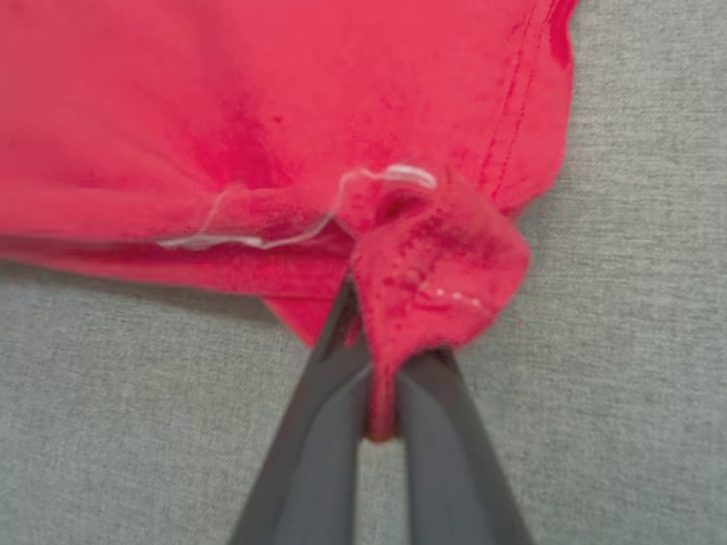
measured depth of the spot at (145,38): 20.6 cm
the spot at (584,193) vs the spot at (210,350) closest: the spot at (584,193)
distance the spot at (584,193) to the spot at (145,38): 17.2 cm
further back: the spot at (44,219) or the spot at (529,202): the spot at (44,219)
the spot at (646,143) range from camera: 14.4 cm
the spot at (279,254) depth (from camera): 15.5 cm
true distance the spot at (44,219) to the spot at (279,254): 9.1 cm
